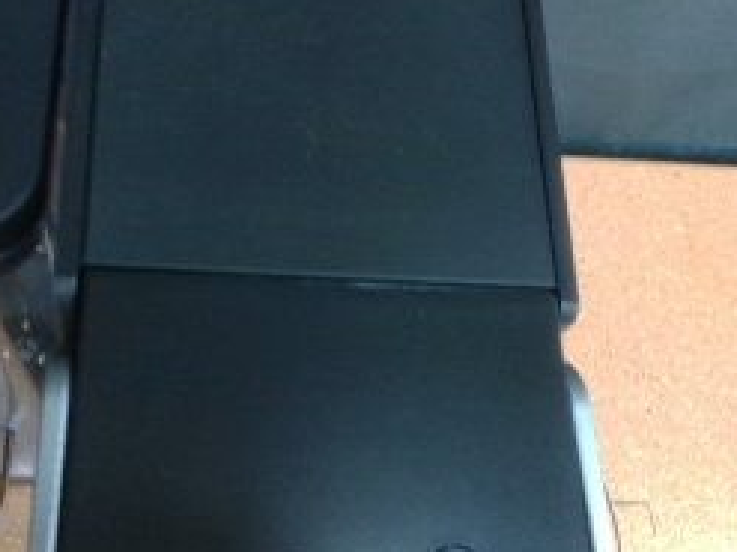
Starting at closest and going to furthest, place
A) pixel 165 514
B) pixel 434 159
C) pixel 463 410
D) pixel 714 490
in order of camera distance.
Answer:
pixel 165 514, pixel 463 410, pixel 434 159, pixel 714 490

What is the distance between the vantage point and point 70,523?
172 mm

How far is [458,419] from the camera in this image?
196mm

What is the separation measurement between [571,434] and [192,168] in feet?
0.338

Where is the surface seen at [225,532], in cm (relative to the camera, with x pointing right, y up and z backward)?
(-2.8, -5.0, -17.7)

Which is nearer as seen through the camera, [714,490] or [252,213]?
[252,213]

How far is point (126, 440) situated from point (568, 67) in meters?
0.445

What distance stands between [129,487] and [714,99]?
1.749 feet

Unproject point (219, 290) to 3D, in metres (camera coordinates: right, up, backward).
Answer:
(-0.032, -0.003, -0.196)

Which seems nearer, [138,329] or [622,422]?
[138,329]

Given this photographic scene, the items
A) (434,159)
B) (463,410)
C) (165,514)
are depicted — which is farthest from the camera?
(434,159)

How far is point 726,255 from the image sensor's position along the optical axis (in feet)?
1.996

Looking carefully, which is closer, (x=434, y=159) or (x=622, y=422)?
(x=434, y=159)

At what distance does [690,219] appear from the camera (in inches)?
24.15

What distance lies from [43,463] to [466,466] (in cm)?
8.5

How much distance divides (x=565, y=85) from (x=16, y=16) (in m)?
0.418

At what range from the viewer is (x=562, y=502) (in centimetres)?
19.4

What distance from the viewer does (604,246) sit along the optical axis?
590 mm

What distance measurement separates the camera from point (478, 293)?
0.689ft

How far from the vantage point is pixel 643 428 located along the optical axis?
546 millimetres

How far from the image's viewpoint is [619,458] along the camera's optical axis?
0.535m

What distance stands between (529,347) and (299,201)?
0.204 ft

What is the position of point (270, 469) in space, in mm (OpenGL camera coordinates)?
(-20, -39, -183)
